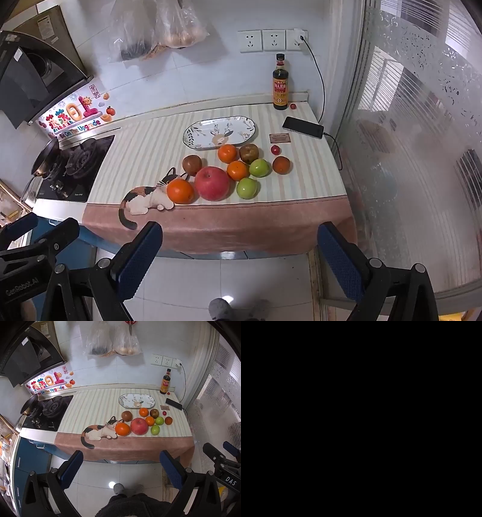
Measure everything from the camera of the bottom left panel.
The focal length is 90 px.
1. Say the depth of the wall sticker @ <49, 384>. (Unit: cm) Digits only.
70.6
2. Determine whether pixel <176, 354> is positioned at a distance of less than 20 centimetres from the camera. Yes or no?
No
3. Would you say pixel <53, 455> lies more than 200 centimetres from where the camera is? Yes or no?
No
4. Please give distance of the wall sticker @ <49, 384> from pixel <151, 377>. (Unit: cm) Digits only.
101.5
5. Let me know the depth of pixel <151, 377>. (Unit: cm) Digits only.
68.0
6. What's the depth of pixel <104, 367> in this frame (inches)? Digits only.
24.5
